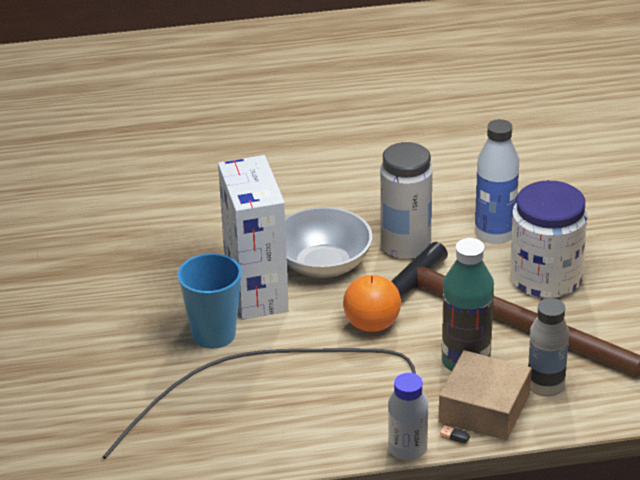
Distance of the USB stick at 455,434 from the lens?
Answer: 6.4 ft.
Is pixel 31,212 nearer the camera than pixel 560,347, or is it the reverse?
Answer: Pixel 560,347.
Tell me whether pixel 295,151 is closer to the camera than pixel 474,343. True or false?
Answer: False.
